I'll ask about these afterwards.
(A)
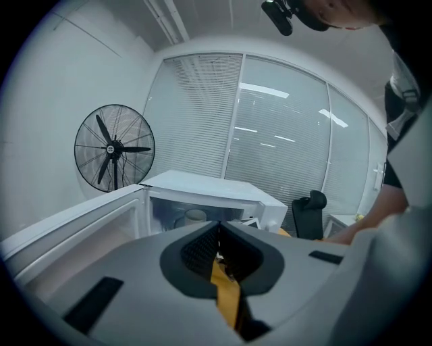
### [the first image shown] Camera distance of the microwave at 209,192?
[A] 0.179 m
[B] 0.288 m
[B] 0.288 m

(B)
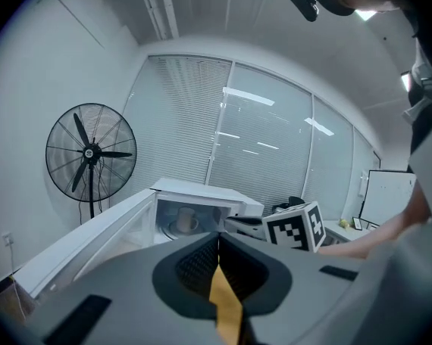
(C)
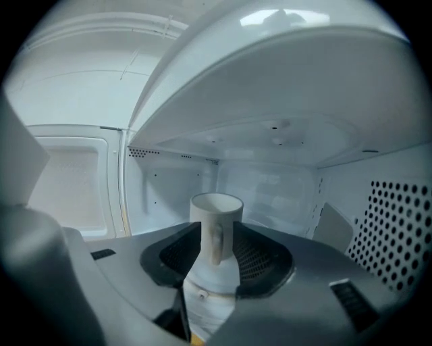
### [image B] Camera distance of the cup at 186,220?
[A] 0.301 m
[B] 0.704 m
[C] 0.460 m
[C] 0.460 m

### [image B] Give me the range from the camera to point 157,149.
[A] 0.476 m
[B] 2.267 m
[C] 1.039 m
[C] 1.039 m

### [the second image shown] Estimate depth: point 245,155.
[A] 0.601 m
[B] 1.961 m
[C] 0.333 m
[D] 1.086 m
[D] 1.086 m

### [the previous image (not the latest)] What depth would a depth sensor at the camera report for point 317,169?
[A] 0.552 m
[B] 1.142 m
[B] 1.142 m

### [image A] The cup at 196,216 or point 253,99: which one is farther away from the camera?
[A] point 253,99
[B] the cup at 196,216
[A] point 253,99

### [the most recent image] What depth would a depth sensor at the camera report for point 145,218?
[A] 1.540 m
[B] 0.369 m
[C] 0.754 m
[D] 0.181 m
[D] 0.181 m

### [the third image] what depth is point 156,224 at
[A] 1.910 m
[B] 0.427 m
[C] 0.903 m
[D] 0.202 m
[D] 0.202 m

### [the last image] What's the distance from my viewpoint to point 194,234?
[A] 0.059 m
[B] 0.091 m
[B] 0.091 m

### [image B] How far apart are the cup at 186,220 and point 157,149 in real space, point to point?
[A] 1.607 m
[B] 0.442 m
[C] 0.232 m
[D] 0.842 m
[D] 0.842 m

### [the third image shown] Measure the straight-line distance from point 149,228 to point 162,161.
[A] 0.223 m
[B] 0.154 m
[B] 0.154 m

